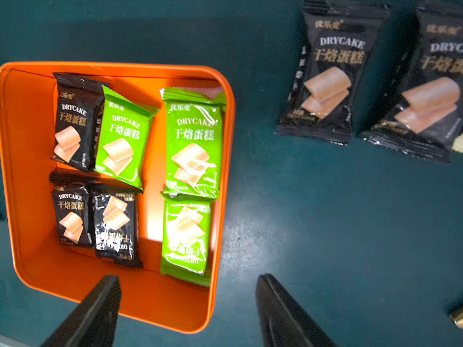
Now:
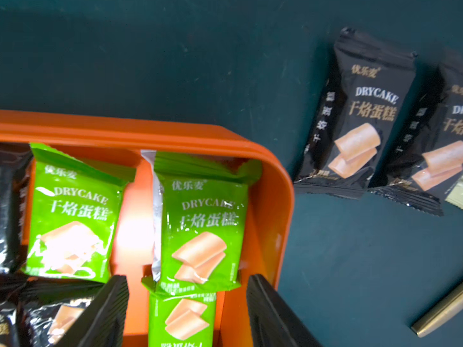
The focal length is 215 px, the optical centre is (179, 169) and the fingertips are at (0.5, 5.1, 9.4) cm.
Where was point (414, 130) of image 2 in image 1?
[397, 74]
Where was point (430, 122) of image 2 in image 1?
[410, 63]
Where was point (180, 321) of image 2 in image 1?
[184, 226]
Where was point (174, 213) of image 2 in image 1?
[172, 127]
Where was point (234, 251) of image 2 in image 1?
[214, 162]
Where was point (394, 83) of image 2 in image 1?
[359, 31]
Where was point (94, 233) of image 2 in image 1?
[131, 147]
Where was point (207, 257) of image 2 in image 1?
[196, 164]
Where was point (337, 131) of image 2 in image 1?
[306, 75]
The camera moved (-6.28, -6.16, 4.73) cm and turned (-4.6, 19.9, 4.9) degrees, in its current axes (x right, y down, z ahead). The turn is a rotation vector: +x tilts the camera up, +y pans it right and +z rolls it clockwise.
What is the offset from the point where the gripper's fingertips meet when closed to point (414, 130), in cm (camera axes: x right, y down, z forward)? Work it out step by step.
Match in image 1: (397, 74)
Lens distortion: small
Corrected for the turn = (397, 74) rotated by (4.6, -19.9, -4.9) degrees = (279, 64)
Shift in x = 279 - 414 = -135 px
Pixels from centre = 279 - 179 = 100 px
Depth = (focal length * move right - pixels from centre * move ahead) / shift = (215 * (-6.28) - 100 * 4.73) / (-135) = (-1350.2 - 473) / (-135) = -1823.2 / (-135) = 13.5 cm
Right of the camera ~ 14.8 cm
Down from the camera ~ -2.3 cm
From the fingertips = (right, down, depth) - fingertips = (14.8, -2.3, 13.5) - (0.5, 5.1, 9.4) = (14.3, -7.4, 4.1) cm
Would the fingertips close on that exact spot? no
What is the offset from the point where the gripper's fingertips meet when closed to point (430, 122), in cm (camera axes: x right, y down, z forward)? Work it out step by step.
Match in image 1: (410, 63)
Lens distortion: small
Corrected for the turn = (410, 63) rotated by (4.6, -19.9, -4.9) degrees = (287, 56)
Shift in x = 287 - 430 = -143 px
Pixels from centre = 287 - 179 = 108 px
Depth = (focal length * move right - pixels from centre * move ahead) / shift = (215 * (-6.28) - 108 * 4.73) / (-143) = (-1350.2 - 510.84) / (-143) = -1861.04 / (-143) = 13.0 cm
Right of the camera ~ 15.3 cm
Down from the camera ~ -2.7 cm
From the fingertips = (right, down, depth) - fingertips = (15.3, -2.7, 13.0) - (0.5, 5.1, 9.4) = (14.8, -7.8, 3.6) cm
Would the fingertips close on that exact spot? no
